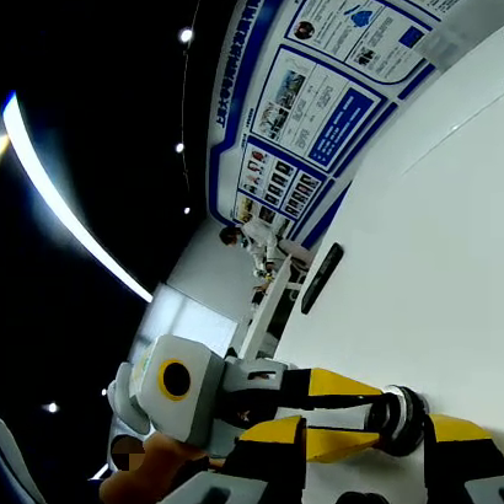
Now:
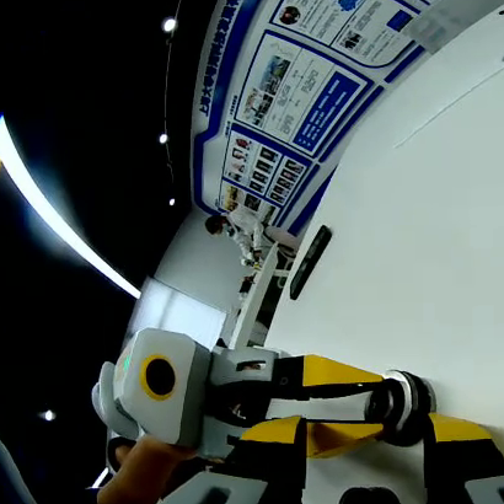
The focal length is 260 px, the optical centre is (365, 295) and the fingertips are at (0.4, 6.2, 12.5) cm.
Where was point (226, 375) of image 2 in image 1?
[238, 383]
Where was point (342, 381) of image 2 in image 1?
[345, 393]
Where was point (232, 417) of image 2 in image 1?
[240, 421]
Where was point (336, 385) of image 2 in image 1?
[339, 396]
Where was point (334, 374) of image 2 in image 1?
[338, 386]
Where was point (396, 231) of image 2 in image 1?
[403, 253]
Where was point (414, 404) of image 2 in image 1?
[408, 416]
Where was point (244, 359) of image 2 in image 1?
[255, 369]
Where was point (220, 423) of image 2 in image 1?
[228, 426]
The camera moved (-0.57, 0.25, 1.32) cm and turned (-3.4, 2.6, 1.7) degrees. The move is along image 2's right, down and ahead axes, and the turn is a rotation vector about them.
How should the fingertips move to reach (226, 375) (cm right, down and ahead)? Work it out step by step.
In image 1: (238, 383)
Lens distortion: too large to triangulate
Estimated depth ≈ 15.3 cm
Right of the camera ≈ -9.4 cm
Down from the camera ≈ 5.4 cm
From the fingertips = (right, down, depth) - fingertips = (-9.4, 5.4, 15.3) - (0.4, 6.2, 12.5) = (-9.8, -0.8, 2.8) cm
If I closed now, would that point be between the fingertips? no
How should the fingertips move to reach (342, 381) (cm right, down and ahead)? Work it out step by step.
In image 1: (345, 393)
Lens distortion: small
Corrected for the turn = (345, 393) rotated by (3.4, -2.6, -1.7) degrees = (336, 377)
Disparity in x = 336 - 342 = -6 px, too small to triangulate
Estimated depth ≈ 13.9 cm
Right of the camera ≈ -1.3 cm
Down from the camera ≈ 4.8 cm
From the fingertips = (right, down, depth) - fingertips = (-1.3, 4.8, 13.9) - (0.4, 6.2, 12.5) = (-1.7, -1.4, 1.4) cm
If I closed now, would that point be between the fingertips? maybe
